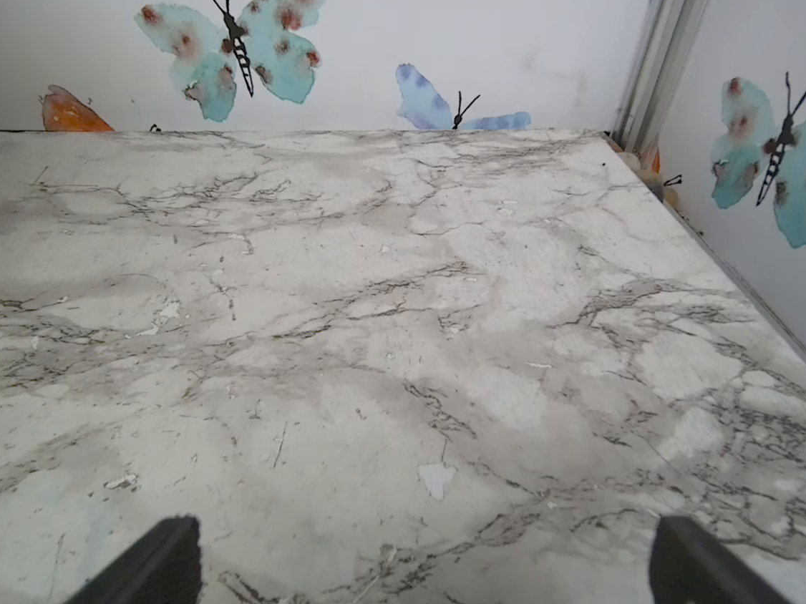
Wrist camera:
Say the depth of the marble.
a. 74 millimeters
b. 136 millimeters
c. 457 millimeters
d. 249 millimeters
d. 249 millimeters
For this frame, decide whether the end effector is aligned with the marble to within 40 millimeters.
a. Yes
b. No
b. No
